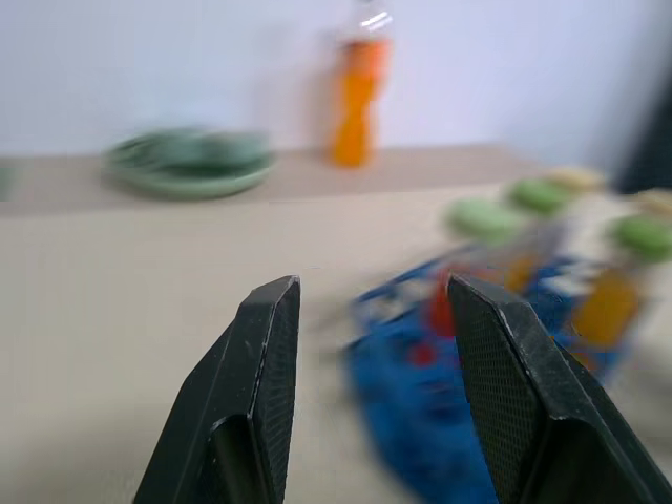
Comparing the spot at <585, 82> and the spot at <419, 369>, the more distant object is the spot at <585, 82>.
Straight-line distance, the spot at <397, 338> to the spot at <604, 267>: 12.4 centimetres.
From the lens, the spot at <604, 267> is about 23.1 centimetres away.
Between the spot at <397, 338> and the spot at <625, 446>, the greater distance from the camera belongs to the spot at <397, 338>.
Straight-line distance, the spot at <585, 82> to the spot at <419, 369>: 93.4 centimetres.
